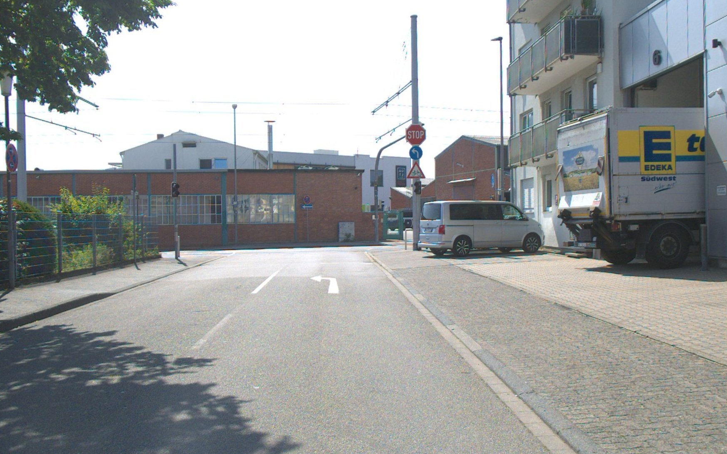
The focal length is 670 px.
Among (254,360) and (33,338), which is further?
(33,338)

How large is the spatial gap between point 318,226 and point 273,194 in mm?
4011

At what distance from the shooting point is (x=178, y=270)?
21.6 meters

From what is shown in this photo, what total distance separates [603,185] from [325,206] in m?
34.5

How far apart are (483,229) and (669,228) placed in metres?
9.08

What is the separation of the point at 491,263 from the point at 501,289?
6.83 metres

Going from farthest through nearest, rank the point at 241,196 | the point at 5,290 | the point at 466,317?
the point at 241,196, the point at 5,290, the point at 466,317

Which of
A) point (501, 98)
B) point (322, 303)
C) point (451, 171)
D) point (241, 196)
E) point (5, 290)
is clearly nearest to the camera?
point (322, 303)

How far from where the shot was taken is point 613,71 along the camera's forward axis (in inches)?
791

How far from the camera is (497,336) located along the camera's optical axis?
343 inches

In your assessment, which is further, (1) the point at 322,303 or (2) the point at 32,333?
(1) the point at 322,303

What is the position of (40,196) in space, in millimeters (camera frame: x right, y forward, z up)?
(-22344, 46286, 2020)

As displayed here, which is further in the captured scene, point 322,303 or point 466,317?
point 322,303

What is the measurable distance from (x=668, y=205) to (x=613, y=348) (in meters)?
9.64

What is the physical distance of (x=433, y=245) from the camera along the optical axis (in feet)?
79.3

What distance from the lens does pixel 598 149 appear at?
16.0 m

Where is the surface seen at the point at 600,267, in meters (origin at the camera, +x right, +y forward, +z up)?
(5.95, 16.98, -0.96)

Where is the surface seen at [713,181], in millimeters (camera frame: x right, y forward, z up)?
(7959, 15408, 976)

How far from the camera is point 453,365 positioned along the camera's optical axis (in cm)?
722

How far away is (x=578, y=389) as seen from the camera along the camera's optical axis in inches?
233

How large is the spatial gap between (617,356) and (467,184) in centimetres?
5974

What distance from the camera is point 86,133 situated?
3268 cm

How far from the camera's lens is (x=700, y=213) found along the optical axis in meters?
16.0
